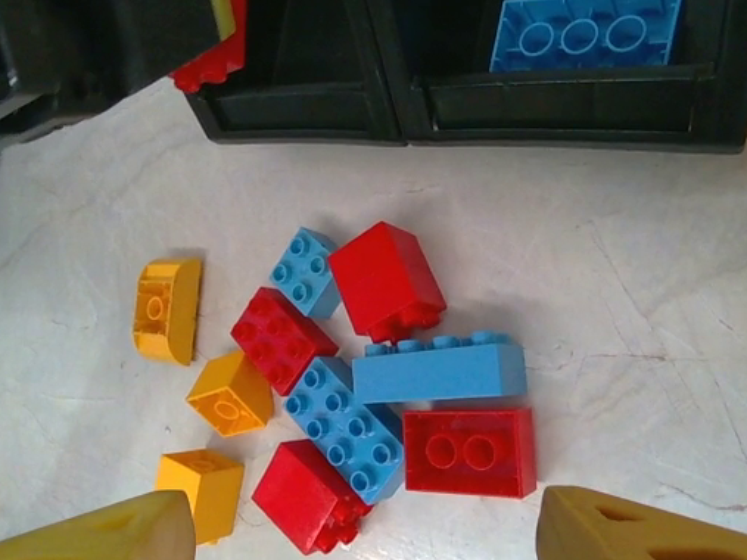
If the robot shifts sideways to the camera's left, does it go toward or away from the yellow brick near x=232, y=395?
Toward

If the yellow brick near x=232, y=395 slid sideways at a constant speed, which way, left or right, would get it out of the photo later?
Right

